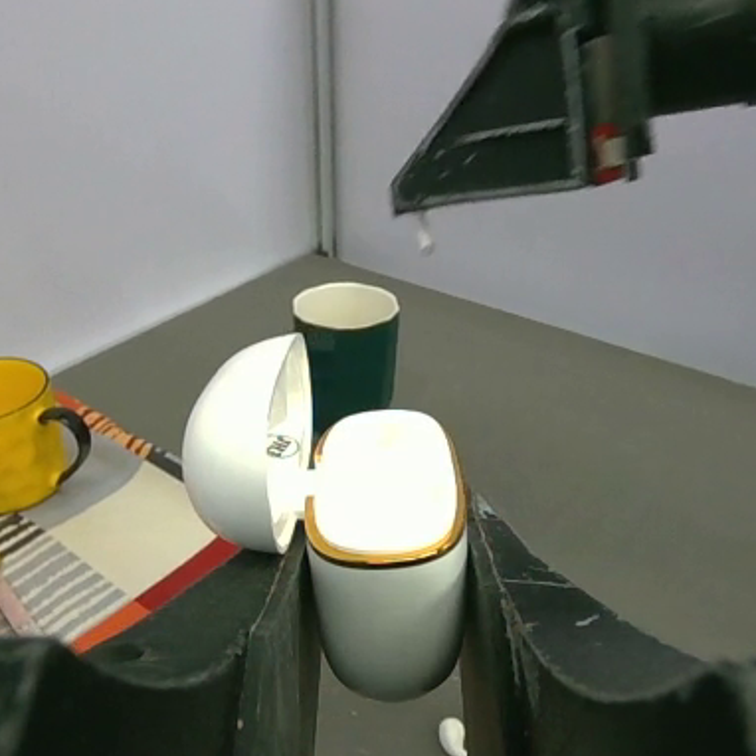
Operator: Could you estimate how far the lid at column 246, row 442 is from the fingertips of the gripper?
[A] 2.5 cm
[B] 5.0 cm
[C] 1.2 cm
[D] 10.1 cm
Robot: [B] 5.0 cm
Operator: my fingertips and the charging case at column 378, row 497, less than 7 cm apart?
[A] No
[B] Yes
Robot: [B] Yes
